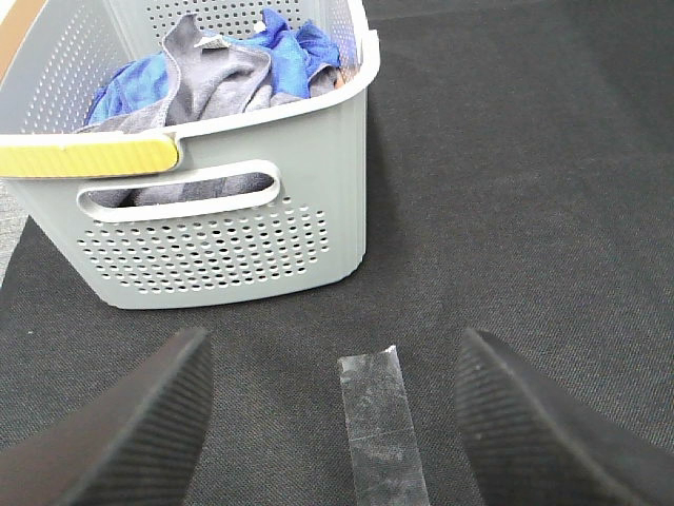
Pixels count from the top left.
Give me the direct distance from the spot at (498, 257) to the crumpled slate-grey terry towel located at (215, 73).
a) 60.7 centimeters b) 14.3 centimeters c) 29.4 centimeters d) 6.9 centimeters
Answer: c)
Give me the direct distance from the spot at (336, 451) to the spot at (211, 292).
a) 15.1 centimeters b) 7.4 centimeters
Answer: a)
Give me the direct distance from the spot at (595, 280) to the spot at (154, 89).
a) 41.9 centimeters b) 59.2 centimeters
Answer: a)
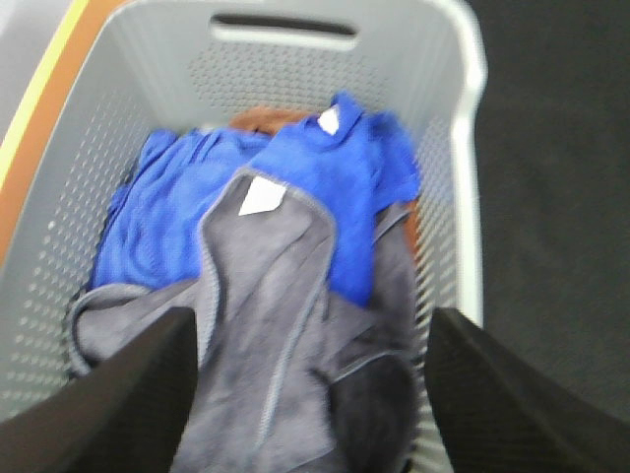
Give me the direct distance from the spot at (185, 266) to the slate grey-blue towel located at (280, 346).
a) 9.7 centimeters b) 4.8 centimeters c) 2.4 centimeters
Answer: a)
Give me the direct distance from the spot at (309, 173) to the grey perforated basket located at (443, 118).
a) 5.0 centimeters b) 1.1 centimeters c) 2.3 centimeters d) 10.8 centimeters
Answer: d)
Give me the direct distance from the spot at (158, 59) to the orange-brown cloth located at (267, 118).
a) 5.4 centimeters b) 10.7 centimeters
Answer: b)
